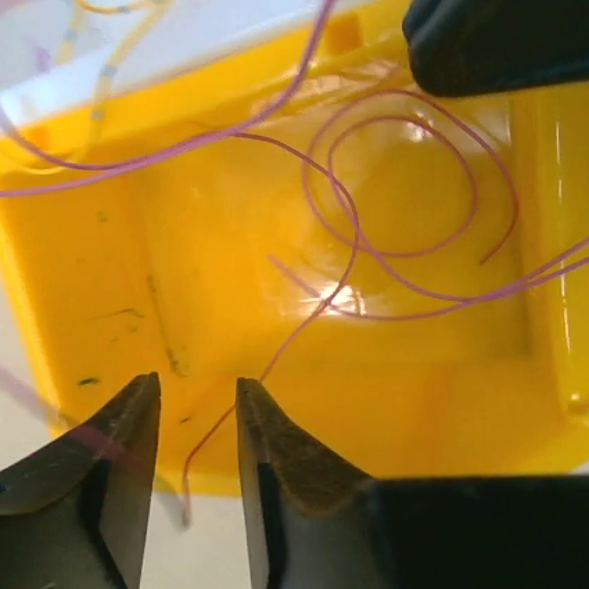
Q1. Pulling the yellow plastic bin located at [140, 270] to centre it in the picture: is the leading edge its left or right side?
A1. right

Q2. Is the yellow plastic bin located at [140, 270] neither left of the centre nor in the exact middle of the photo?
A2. no

